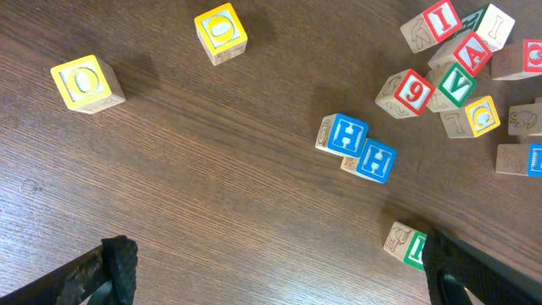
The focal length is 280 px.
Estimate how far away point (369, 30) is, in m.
0.258
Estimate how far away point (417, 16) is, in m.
0.241
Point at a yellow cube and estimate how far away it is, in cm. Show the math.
Position in the image: (83, 76)
Opposite edges: (77, 59), (98, 111)
Size in pixels = √((98 - 77)² + (111 - 59)²) = 56 px
True size ≈ 3.8 cm
Depth = focal length × true size / size in pixels = 280 × 3.8 / 56 = 19.0 cm
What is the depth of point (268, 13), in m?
0.241
